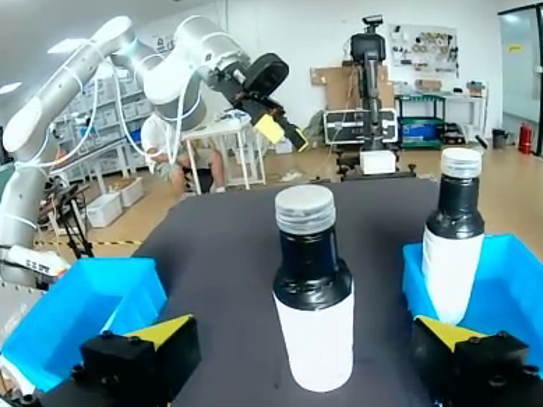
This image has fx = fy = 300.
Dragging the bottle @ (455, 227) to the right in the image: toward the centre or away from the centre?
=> away from the centre
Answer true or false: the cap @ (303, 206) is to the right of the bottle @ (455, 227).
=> false
